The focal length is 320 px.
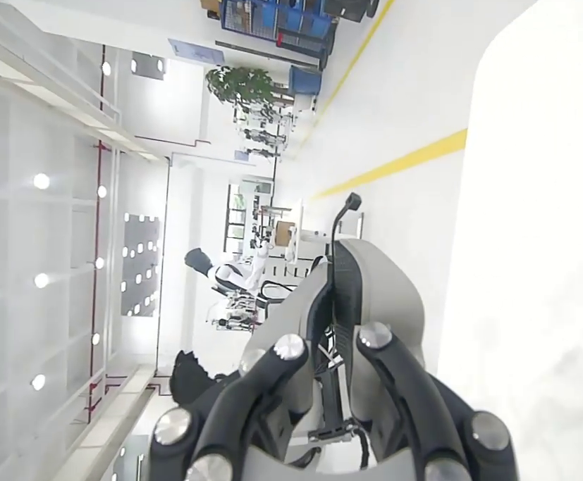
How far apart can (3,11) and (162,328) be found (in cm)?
551.5

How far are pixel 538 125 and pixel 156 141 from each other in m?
7.95

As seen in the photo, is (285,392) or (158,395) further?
(158,395)

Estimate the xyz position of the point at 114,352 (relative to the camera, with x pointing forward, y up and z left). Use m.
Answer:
(7.044, -2.413, 3.669)

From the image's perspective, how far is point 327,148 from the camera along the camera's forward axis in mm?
4361

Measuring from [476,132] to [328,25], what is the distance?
15.689 ft

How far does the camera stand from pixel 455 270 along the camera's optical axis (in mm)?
460

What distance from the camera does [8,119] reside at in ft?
16.39

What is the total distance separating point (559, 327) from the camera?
0.28 m

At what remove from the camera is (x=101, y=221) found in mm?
6960

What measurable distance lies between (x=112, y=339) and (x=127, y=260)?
1672 mm

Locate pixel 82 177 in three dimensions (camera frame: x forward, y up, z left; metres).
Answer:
(6.509, 1.124, 3.817)

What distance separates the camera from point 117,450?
19.297 feet

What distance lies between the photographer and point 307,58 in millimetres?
4958

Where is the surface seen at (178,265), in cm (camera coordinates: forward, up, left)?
(730.9, -58.7, 244.1)

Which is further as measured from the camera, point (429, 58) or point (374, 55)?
point (374, 55)

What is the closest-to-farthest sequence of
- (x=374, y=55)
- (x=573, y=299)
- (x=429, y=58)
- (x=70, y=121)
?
(x=573, y=299) < (x=429, y=58) < (x=374, y=55) < (x=70, y=121)

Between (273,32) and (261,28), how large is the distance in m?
0.15

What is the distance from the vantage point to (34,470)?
5.22 metres

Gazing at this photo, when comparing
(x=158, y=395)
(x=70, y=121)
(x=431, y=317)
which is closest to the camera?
(x=431, y=317)

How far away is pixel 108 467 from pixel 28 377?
208.9 centimetres

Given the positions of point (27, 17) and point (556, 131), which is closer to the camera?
point (556, 131)

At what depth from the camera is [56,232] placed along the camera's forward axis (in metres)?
5.86
